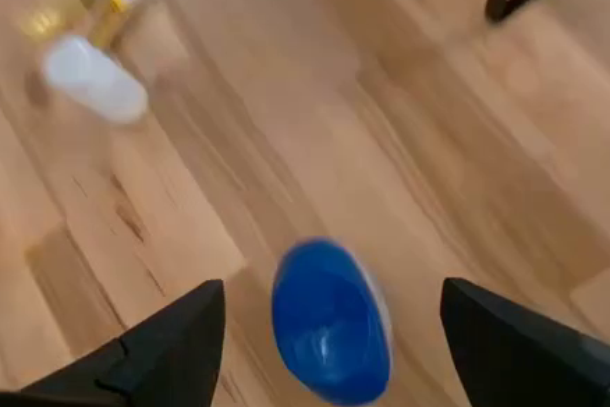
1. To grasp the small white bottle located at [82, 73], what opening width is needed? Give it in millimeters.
32 mm
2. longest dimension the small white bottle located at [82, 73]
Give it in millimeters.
66 mm
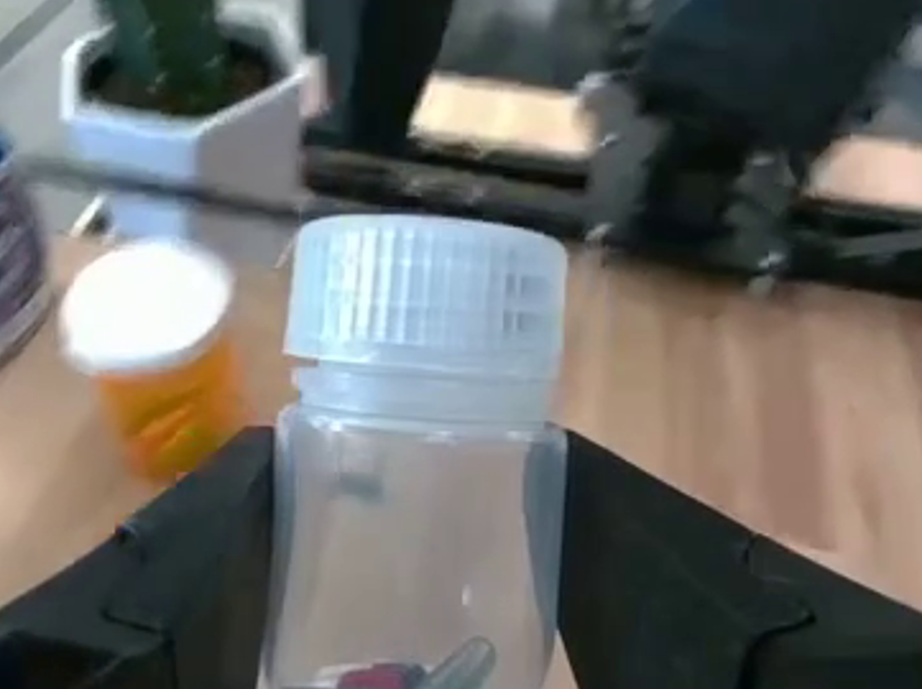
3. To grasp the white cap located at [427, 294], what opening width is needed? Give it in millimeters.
17 mm
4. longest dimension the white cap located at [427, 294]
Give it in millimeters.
32 mm
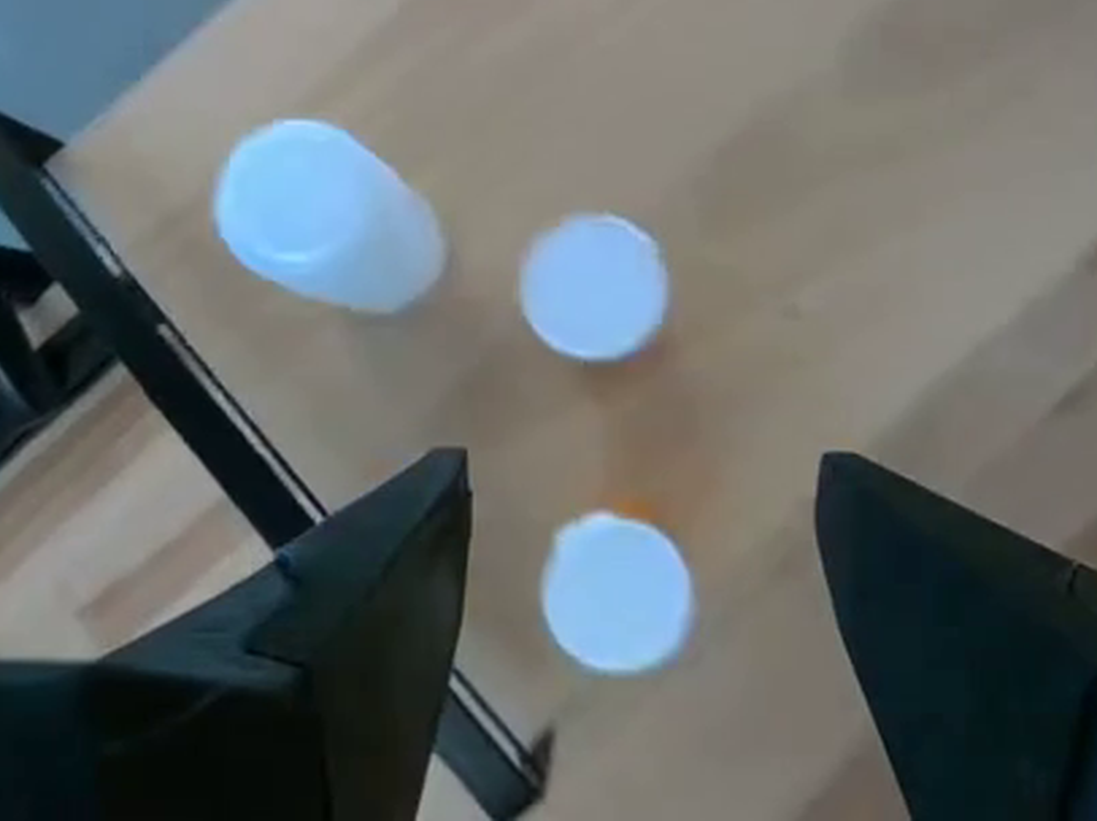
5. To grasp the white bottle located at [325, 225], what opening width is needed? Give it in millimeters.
31 mm
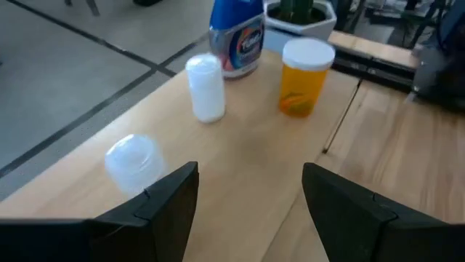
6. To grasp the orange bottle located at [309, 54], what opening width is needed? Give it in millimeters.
39 mm
